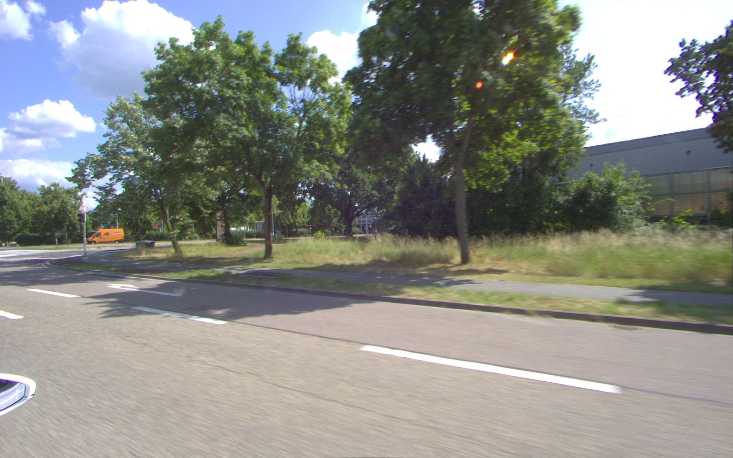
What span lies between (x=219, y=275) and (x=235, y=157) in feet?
27.6

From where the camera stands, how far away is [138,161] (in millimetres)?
20401

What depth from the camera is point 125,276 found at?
14555 millimetres

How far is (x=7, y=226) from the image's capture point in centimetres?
6779

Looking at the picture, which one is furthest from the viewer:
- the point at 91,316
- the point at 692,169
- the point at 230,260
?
the point at 692,169

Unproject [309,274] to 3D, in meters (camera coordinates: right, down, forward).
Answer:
(-2.05, 1.33, 13.29)

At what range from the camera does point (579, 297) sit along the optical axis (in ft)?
27.9

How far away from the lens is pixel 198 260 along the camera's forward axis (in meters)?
20.9

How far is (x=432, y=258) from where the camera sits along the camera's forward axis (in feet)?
54.8

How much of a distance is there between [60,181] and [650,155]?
7933 cm

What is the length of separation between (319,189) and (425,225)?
19233 millimetres

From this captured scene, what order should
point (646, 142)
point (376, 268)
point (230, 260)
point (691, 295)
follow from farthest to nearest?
point (646, 142)
point (230, 260)
point (376, 268)
point (691, 295)

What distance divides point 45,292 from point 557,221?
95.1ft

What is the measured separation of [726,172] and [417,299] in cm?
2857

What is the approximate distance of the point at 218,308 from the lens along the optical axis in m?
8.15

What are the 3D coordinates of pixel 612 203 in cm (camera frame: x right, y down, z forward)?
(1641, -208, 2506)

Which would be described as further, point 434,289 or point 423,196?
point 423,196

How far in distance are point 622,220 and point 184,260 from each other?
26935 millimetres

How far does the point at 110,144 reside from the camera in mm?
23146

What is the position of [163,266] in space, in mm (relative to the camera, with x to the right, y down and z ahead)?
(-9245, 1362, 17035)

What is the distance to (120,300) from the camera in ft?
30.0

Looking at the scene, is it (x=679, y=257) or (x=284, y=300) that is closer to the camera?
(x=284, y=300)

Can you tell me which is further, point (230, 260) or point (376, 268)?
point (230, 260)
